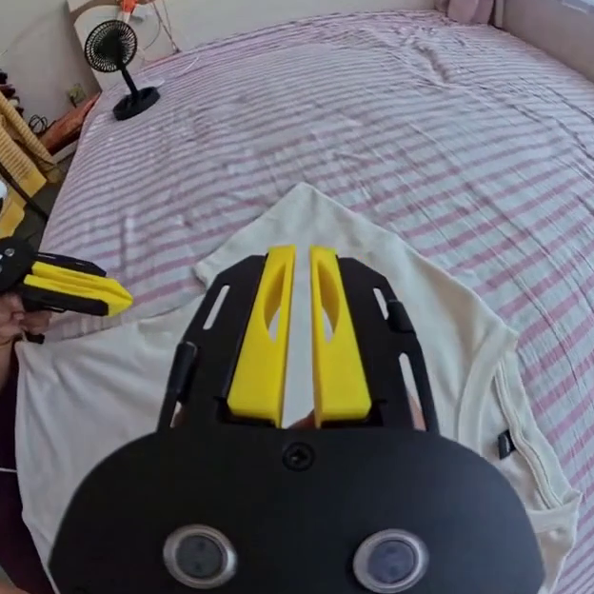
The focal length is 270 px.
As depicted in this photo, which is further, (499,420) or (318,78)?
(318,78)

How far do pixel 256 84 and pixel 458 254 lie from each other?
0.663m

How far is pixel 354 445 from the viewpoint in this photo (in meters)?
0.052

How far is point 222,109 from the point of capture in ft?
1.714

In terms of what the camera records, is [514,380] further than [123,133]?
No

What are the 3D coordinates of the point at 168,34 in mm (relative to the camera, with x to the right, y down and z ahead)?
(-573, -1097, 702)

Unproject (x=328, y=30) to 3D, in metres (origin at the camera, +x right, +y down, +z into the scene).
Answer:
(0.134, -1.063, 0.728)

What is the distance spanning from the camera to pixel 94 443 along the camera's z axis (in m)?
0.245

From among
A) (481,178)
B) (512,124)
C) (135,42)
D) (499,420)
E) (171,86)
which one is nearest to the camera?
(499,420)

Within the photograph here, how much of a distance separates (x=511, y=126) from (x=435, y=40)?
660 millimetres

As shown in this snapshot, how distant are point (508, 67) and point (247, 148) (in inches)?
36.88

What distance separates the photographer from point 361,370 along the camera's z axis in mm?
71

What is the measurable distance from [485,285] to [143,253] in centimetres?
46.7

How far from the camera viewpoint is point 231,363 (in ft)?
0.238

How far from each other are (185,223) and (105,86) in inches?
47.03

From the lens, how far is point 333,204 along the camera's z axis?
0.345m

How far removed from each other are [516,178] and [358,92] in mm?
388

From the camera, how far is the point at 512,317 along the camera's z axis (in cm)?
24.0

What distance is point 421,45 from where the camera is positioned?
59.8 centimetres

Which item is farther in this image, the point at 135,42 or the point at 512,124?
the point at 135,42

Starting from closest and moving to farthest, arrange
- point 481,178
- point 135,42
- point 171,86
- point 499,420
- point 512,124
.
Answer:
point 499,420 → point 481,178 → point 512,124 → point 135,42 → point 171,86

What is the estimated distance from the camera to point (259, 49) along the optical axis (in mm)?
714

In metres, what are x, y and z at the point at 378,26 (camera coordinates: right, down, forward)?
(0.354, -1.114, 0.712)
